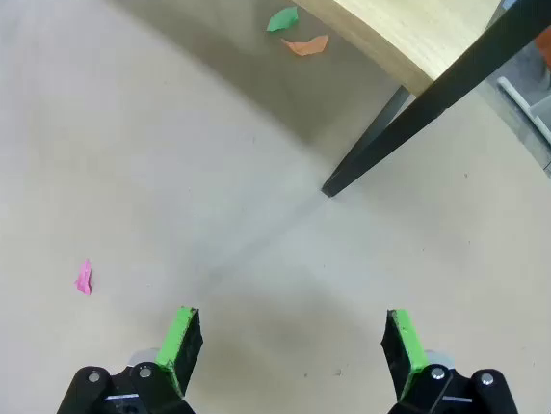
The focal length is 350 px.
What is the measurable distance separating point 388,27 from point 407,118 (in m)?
0.04

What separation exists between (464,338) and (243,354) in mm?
197

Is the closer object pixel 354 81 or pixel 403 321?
pixel 403 321

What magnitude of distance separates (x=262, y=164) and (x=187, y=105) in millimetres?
79

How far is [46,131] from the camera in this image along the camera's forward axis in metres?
0.25

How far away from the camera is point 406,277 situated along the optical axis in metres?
0.27

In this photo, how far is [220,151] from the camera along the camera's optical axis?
26.4 centimetres

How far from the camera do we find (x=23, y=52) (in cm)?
25.4

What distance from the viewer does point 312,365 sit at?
0.25 meters

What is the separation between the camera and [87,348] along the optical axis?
0.734ft

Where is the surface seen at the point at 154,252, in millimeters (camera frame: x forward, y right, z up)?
(244, -89, -33)

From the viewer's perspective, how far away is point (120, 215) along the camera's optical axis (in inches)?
9.65

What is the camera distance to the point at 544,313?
284 millimetres

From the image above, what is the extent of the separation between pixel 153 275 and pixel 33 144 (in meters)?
0.16

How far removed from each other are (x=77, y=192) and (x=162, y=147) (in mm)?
78

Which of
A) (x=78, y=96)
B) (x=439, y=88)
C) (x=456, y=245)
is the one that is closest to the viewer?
(x=439, y=88)

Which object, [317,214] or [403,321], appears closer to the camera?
[403,321]

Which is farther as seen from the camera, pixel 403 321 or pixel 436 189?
pixel 436 189

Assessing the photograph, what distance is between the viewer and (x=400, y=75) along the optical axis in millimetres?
124

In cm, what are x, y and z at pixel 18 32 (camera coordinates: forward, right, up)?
(25.6, -26.5, 18.2)

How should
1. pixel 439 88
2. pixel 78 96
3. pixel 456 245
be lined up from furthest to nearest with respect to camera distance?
1. pixel 456 245
2. pixel 78 96
3. pixel 439 88

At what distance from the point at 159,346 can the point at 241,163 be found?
15.2 centimetres

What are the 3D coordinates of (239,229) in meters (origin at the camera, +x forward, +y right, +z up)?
(0.256, -0.027, -0.016)
